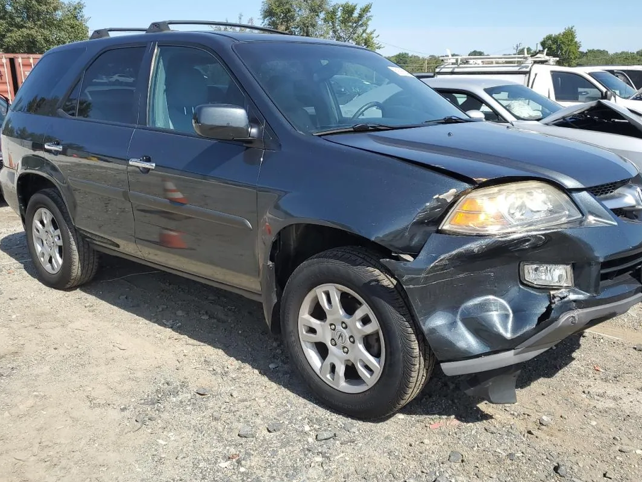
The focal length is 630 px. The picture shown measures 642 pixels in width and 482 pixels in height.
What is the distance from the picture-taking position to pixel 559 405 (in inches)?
123

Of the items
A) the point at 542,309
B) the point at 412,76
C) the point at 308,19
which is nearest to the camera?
the point at 542,309

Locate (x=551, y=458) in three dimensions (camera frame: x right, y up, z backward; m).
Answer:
(0.99, -0.93, -2.71)

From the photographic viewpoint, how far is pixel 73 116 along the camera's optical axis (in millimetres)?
4552

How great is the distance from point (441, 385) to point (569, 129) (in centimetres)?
471

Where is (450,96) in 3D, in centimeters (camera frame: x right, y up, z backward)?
(162, 181, -781)

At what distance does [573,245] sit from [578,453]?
3.01 ft

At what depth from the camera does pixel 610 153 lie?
10.9 feet

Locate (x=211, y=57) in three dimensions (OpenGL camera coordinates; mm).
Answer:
(-639, 1068, -3654)

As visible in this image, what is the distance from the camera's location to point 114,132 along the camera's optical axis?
4114mm

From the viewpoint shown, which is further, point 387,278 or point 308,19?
point 308,19

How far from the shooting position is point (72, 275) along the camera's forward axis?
15.9 feet

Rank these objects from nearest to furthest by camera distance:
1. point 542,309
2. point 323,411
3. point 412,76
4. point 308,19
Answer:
point 542,309 < point 323,411 < point 412,76 < point 308,19

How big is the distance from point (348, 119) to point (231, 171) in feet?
2.32

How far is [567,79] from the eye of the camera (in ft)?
35.0

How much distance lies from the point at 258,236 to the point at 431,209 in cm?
102

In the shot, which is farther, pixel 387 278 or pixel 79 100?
pixel 79 100

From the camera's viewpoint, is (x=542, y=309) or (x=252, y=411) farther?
(x=252, y=411)

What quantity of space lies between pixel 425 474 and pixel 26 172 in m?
3.90

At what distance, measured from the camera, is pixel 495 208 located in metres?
2.60

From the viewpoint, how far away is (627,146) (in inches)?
269

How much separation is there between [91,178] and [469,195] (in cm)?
276

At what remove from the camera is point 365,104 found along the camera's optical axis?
3.72m
